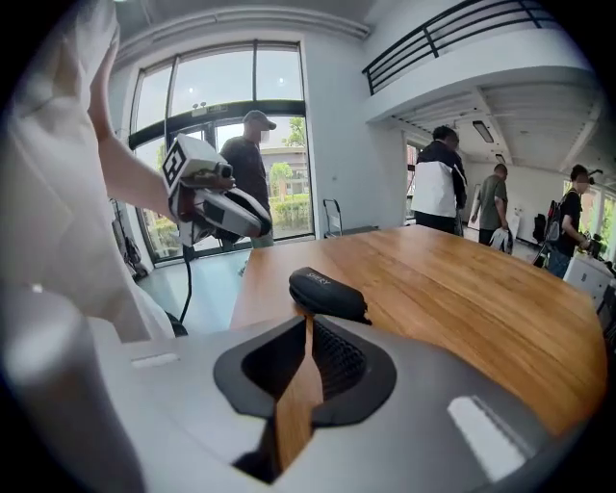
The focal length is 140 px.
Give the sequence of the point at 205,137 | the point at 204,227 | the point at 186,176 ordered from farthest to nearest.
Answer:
1. the point at 205,137
2. the point at 204,227
3. the point at 186,176

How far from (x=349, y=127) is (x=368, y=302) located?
116.78 inches

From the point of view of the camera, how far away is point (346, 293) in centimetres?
22.6

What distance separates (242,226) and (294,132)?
3.013 meters

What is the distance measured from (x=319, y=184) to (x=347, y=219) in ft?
2.740

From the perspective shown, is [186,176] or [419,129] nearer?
[186,176]

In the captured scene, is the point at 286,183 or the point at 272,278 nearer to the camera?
the point at 272,278

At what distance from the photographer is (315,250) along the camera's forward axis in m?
0.541

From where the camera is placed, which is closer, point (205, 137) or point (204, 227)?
point (204, 227)

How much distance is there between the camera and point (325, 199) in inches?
95.39

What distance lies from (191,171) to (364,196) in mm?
2862

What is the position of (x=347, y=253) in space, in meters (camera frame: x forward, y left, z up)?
(0.491, -0.131, -0.031)

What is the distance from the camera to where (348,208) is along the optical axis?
260.8cm

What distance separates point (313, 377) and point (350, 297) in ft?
0.418

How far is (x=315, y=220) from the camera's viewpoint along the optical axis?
2.693 m

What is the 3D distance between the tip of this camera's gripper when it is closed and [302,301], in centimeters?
15.0

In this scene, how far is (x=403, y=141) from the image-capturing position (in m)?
2.483

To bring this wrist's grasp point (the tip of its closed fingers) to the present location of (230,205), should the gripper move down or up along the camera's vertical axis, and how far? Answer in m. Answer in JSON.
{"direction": "up", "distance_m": 0.099}

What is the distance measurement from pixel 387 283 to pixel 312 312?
0.192 m

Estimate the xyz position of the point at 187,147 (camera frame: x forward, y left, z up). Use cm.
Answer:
(13.6, 16.1, 12.7)

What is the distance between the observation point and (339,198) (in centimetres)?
251.3

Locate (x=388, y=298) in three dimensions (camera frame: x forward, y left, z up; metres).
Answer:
(0.267, -0.160, -0.109)

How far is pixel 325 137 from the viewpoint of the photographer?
2.127 meters

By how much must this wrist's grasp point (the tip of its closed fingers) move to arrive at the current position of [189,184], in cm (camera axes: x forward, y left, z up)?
(4.1, 14.8, 13.1)

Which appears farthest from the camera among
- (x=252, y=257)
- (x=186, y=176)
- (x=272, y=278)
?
(x=252, y=257)

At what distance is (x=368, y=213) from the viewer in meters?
2.740

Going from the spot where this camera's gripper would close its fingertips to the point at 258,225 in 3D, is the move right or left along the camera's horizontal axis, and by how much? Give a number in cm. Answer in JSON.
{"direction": "left", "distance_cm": 5.0}
